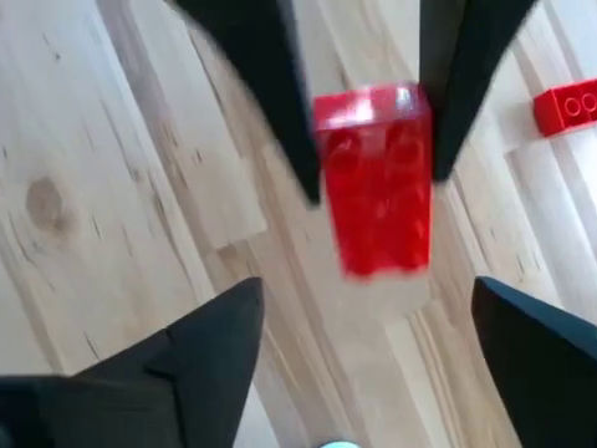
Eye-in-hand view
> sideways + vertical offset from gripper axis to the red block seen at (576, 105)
It's 16.9 centimetres right and 3.5 centimetres up.
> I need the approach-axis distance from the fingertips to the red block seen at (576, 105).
Still 21.4 centimetres.
